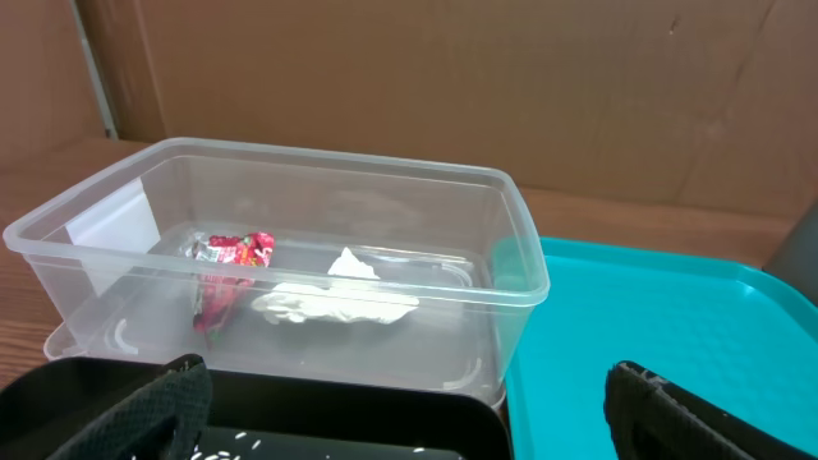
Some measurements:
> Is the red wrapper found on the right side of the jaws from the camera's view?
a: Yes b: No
b
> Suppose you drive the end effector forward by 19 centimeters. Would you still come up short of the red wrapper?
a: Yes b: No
a
